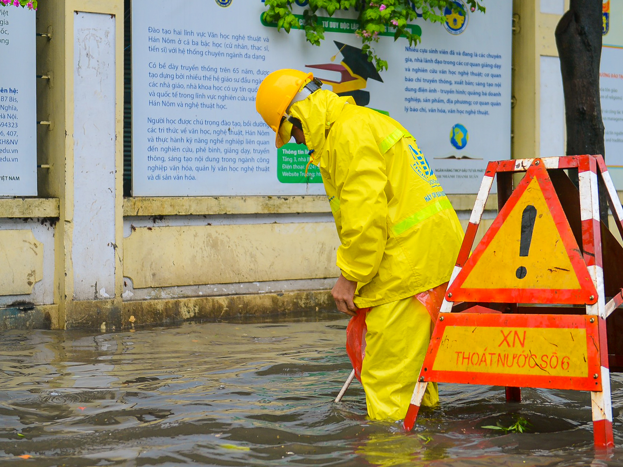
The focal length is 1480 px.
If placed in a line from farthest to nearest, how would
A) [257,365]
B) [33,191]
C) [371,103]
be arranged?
1. [371,103]
2. [33,191]
3. [257,365]

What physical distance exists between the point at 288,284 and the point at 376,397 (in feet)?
23.9

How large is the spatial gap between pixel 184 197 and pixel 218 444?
6.87 m

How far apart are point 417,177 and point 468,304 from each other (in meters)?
0.72

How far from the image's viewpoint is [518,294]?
251 inches

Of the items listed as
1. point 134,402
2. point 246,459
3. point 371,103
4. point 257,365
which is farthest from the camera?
point 371,103

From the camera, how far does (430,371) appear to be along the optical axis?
6.55m

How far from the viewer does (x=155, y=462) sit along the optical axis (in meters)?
5.88

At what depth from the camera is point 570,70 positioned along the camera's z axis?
38.6 feet

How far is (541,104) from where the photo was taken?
1651 centimetres

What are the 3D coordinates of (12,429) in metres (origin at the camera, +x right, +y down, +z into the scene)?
(-1.37, 0.90, 6.79)

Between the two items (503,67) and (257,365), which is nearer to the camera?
(257,365)

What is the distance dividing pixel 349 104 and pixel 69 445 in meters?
2.10

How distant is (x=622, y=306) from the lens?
12.3m

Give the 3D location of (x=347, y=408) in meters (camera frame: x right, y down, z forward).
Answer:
(0.18, 0.90, 7.60)

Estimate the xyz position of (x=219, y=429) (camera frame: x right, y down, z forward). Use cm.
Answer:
(-43, 91, 683)

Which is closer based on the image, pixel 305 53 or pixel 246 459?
pixel 246 459

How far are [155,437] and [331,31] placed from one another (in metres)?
8.54

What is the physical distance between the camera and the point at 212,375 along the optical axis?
920 cm

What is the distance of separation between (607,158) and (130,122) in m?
6.98

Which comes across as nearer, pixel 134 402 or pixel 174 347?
pixel 134 402

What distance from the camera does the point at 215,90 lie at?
44.5 feet

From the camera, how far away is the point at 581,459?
229 inches
